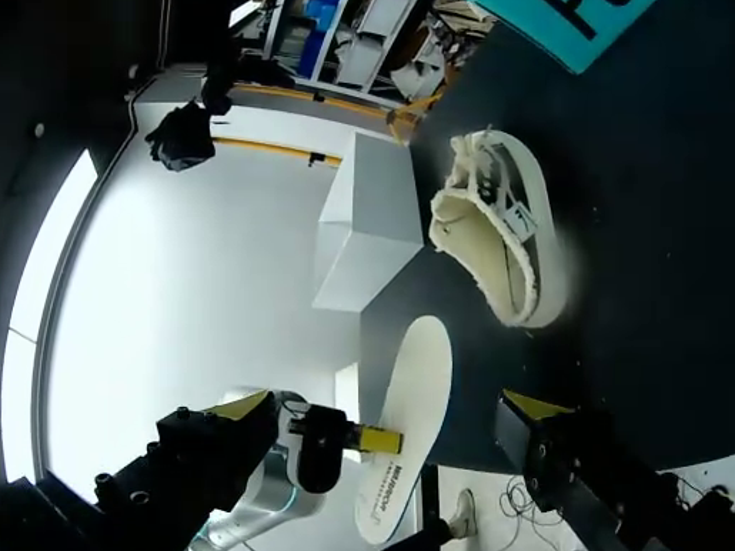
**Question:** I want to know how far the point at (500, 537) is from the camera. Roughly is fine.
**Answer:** 898mm.

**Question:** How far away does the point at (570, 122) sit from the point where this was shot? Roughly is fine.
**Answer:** 249mm.

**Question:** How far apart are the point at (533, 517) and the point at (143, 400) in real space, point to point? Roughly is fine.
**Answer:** 1964mm.

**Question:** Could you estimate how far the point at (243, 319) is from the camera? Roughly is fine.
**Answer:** 1556mm.

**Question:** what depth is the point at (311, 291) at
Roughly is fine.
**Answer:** 1744mm.

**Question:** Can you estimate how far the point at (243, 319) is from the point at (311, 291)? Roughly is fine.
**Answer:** 430mm.

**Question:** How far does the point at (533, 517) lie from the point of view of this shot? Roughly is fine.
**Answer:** 796mm.

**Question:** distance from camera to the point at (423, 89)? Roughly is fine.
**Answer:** 2147mm.

